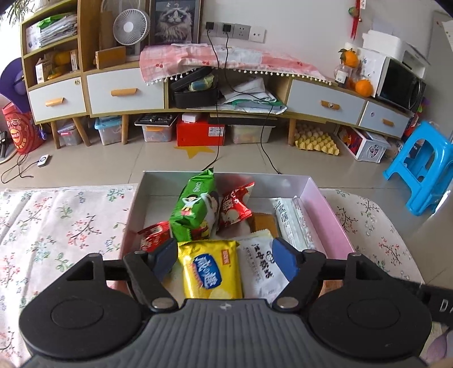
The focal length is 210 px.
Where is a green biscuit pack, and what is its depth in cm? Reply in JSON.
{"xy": [194, 215], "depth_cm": 21.0}
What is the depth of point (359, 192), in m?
0.896
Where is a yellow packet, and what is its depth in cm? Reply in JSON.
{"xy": [209, 263], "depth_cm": 18.7}
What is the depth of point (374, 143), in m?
1.025
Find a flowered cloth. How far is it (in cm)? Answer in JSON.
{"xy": [162, 61], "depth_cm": 70.6}
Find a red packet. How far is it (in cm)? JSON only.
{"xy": [155, 235], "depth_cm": 20.7}
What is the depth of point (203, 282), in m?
0.179
